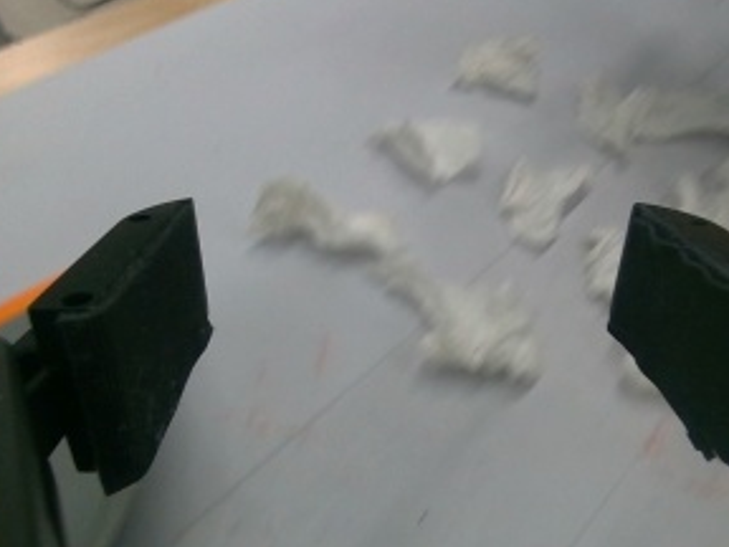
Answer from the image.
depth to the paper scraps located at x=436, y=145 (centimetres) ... 29.5
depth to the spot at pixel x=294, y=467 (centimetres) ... 19.4
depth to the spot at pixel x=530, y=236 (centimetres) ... 25.4
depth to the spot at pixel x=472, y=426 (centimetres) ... 20.1
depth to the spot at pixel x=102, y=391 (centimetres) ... 7.3
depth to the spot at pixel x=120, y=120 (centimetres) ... 32.3
